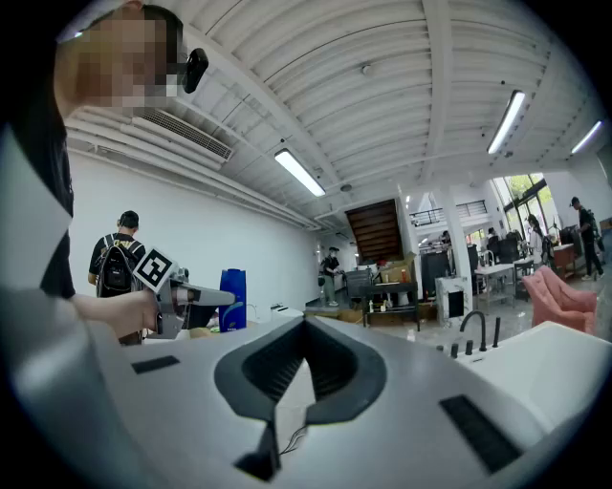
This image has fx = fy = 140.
Please compute the straight-line distance between the surface at (379, 239) and the surface at (325, 116). I need it in metres. Leave out the unit. Answer: 3.73
Which is farther out, the surface at (393, 267) or the surface at (325, 116)? Answer: surface at (393, 267)
How far is the surface at (336, 202) from me, looking through this camera in metres? Leave out the unit. Answer: 3.55
Estimate the camera's range to the surface at (362, 223). I need it in metres. Leave out the unit. Answer: 3.88
Find the depth of the bottle at (231, 301). I need it in metres. Leave out the unit. Answer: 0.24
Report the depth value at the surface at (379, 239). I need it in metres. Leave out the unit. Answer: 4.21
